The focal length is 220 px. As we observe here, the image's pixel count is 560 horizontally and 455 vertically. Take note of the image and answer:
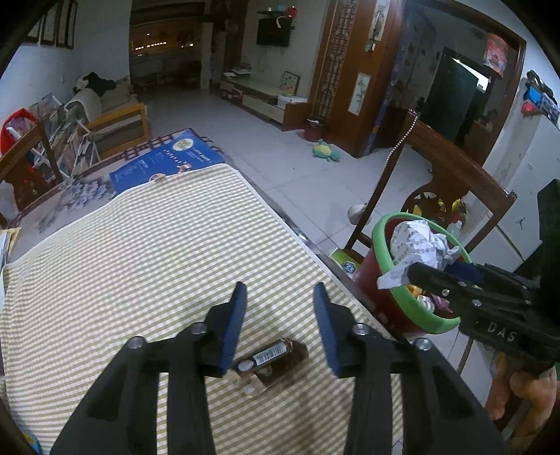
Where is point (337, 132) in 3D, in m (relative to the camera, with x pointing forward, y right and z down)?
(2.201, 0.654, -1.181)

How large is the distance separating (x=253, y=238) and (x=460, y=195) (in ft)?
1.94

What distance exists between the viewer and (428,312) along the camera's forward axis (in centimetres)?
23.0

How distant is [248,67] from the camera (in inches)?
109.07

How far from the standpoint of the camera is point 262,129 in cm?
234.1

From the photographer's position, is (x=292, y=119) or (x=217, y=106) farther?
(x=217, y=106)

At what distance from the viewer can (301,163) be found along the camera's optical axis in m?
1.93

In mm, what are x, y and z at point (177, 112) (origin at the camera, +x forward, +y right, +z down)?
(2562, -1523, -1830)

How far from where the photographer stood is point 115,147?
1407 mm

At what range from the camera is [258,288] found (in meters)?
0.29

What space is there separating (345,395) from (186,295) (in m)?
0.25

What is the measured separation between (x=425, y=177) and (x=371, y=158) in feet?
2.85

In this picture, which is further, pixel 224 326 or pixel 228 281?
pixel 228 281

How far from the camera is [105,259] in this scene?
0.889 ft

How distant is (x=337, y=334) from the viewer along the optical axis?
0.08 meters

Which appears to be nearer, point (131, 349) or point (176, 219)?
point (131, 349)

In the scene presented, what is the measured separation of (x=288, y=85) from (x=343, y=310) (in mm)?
3087

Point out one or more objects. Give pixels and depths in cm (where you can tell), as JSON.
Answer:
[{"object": "striped cloth", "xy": [140, 252], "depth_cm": 29.3}, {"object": "brown pack", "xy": [276, 361]}]
